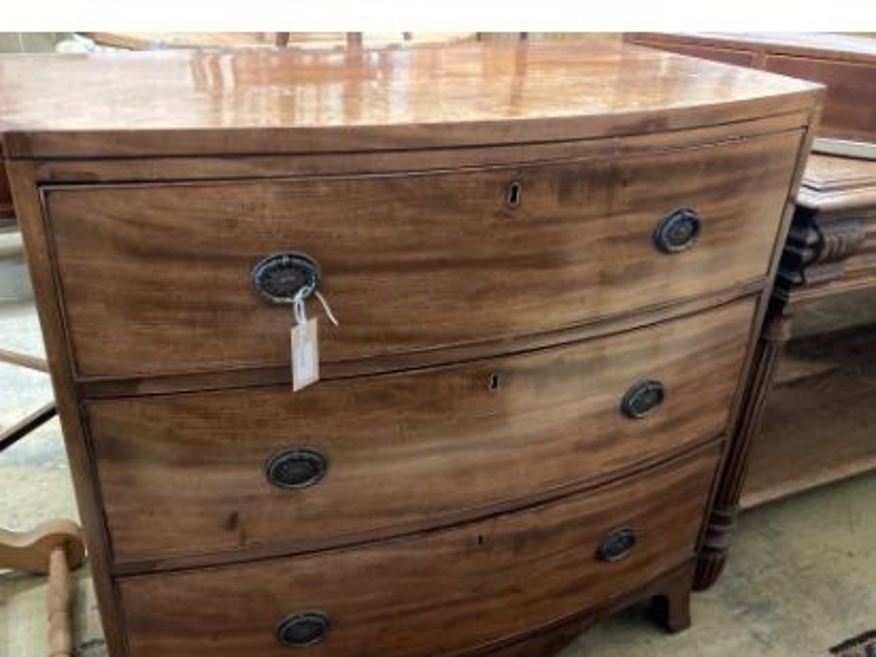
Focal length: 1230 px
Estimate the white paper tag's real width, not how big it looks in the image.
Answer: 0.03m
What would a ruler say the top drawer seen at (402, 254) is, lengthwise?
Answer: 0.80m
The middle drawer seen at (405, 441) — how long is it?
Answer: 0.78m
